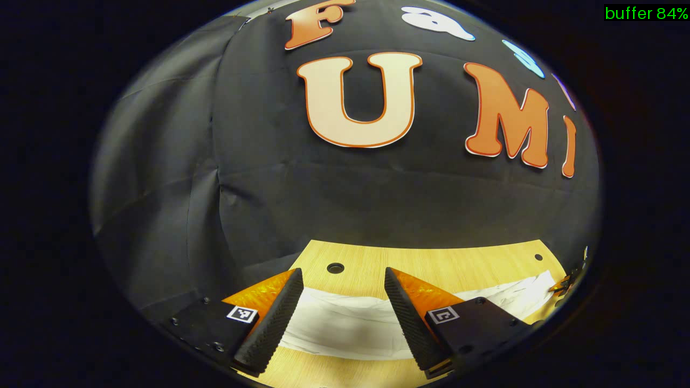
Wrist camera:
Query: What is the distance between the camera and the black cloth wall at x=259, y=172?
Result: 0.506 metres.
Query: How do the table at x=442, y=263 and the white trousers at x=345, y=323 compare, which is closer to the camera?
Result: The white trousers.
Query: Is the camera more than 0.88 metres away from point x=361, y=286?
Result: No.
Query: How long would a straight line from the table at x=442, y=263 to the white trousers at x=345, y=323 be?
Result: 0.407 metres.
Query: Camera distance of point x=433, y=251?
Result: 0.566 metres.
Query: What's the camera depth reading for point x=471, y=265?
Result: 0.470 metres.
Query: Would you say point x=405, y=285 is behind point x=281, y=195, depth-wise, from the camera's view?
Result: No.
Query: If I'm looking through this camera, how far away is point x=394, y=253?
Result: 0.584 metres.
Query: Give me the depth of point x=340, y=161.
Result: 0.476 metres.
